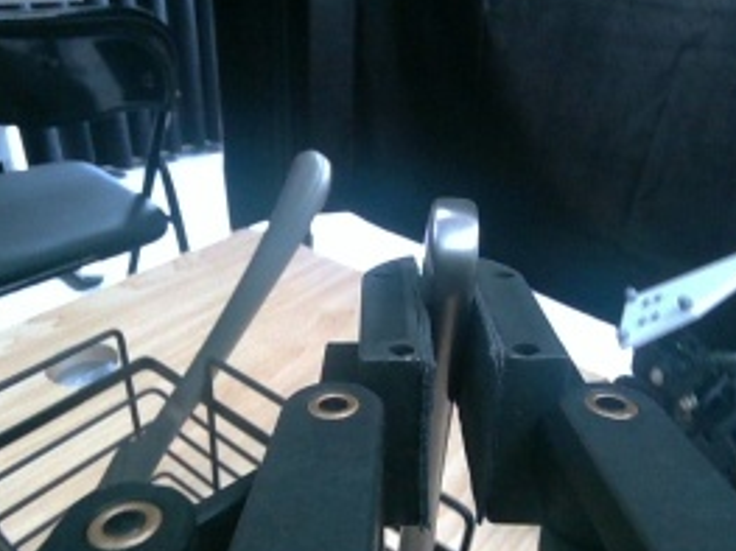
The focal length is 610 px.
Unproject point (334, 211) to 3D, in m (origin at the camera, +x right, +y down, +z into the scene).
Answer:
(-0.093, -0.178, 1.697)

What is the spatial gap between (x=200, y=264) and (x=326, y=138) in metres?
1.032

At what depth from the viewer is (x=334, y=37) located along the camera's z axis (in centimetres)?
145.2

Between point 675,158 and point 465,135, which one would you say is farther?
point 465,135

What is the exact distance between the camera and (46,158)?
76.80 inches

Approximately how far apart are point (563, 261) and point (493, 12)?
0.532 metres

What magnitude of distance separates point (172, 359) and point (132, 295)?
104mm

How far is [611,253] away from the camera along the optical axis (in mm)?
1200

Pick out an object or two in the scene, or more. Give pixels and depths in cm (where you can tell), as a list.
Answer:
- basket [51, 423]
- silver utensil [451, 241]: 9.2 cm

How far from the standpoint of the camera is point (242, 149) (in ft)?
4.712

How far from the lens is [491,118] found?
130.8 centimetres

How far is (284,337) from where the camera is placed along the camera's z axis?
0.490 m

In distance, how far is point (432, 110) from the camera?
55.46 inches

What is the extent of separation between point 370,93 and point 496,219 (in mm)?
456

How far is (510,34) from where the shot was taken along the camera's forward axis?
122.8cm

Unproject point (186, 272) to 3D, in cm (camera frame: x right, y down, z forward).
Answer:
(-17.0, -0.2, 57.0)

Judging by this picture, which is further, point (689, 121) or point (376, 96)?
point (376, 96)

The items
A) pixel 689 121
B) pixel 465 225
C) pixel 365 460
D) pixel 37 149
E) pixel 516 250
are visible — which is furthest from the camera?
pixel 37 149
